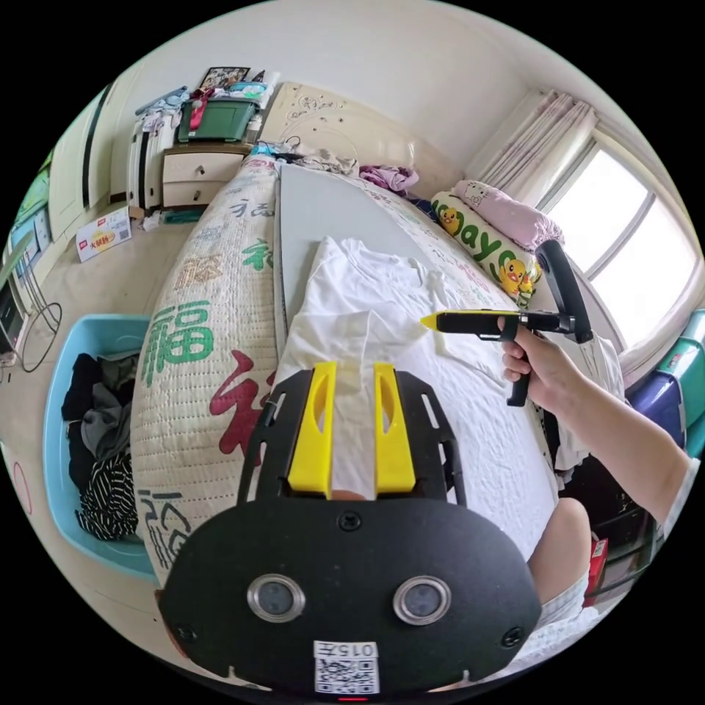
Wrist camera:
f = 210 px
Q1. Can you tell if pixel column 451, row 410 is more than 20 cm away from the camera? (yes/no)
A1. yes

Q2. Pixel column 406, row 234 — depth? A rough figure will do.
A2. It's roughly 82 cm from the lens.

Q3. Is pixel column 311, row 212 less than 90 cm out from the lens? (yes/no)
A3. yes

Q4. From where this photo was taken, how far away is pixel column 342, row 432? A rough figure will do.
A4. That's 23 cm.

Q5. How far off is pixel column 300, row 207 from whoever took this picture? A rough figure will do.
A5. It's about 55 cm away.

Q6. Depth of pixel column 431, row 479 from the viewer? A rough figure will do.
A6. Around 6 cm.

